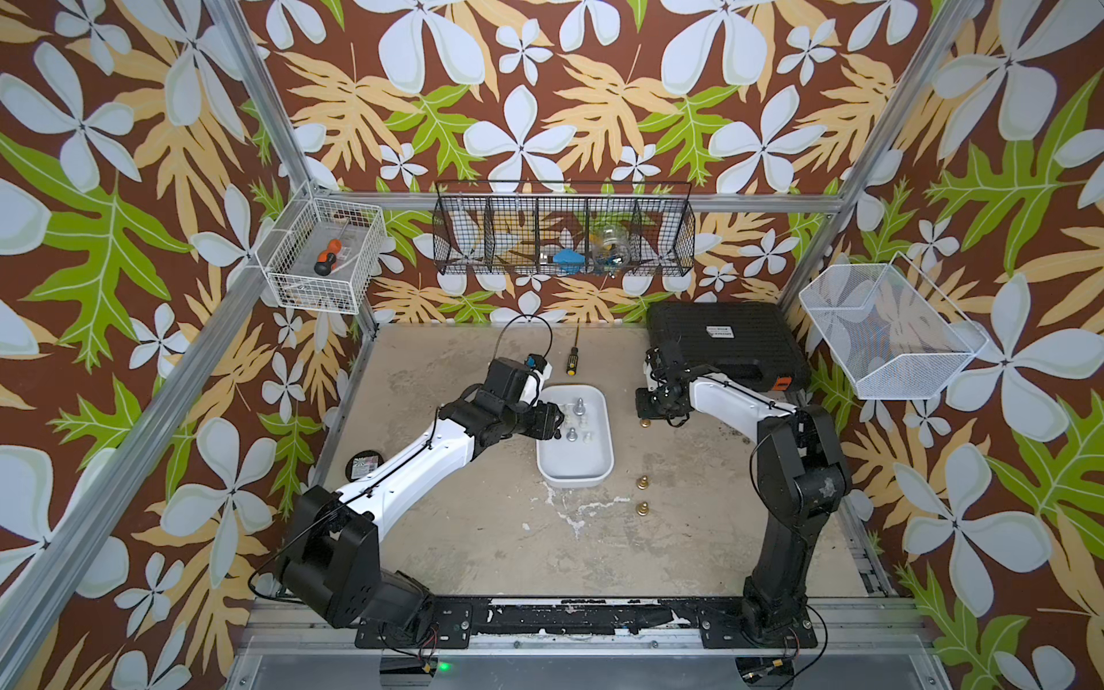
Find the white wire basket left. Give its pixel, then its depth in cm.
(320, 255), 81.7 cm
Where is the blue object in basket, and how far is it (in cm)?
(569, 260), 97.5 cm
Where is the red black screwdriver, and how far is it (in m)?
(326, 259), 0.807 m
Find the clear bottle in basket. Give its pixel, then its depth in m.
(611, 240), 0.932 m
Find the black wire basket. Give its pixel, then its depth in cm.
(514, 228), 99.5 cm
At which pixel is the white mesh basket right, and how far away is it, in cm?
(892, 336), 83.0 cm
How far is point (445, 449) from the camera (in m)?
0.545
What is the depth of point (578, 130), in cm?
84.5
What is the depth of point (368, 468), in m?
0.928
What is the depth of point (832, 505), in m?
0.542
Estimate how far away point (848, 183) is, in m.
0.924
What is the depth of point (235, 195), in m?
0.738
